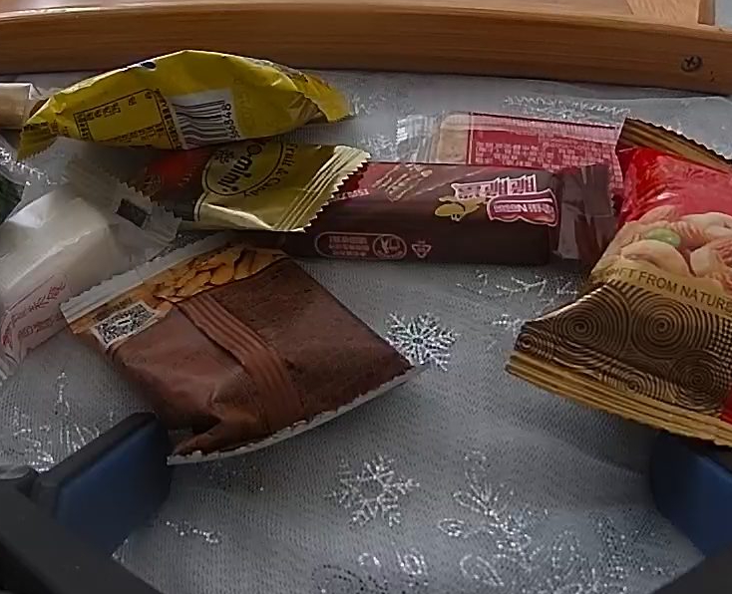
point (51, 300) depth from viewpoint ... 16.2 centimetres.
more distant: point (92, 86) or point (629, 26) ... Point (629, 26).
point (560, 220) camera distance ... 17.2 centimetres.
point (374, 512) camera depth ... 13.5 centimetres.
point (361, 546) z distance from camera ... 13.0 centimetres.
